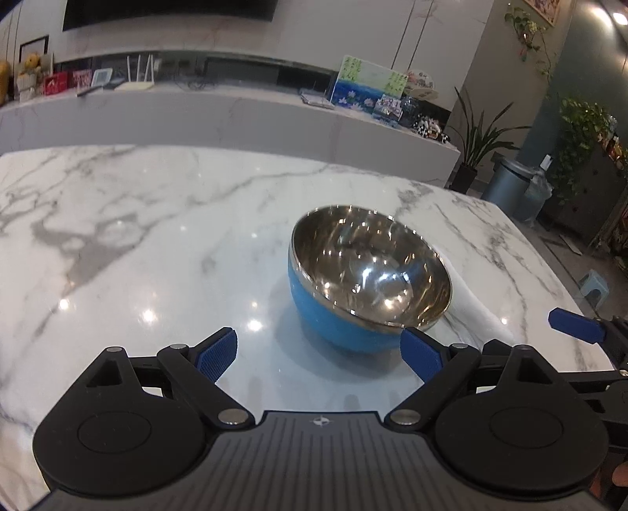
the depth at the spot at pixel (499, 282)?
A: 0.18 metres B: 0.36 metres C: 0.10 metres D: 0.05 metres
B
What's the camera depth reading for the spot at pixel (248, 256)?
A: 0.70 metres B: 0.27 metres C: 0.16 metres D: 0.43 metres
B
Let me know the depth of the spot at pixel (416, 63).
A: 0.62 metres B: 1.27 metres C: 0.89 metres
B
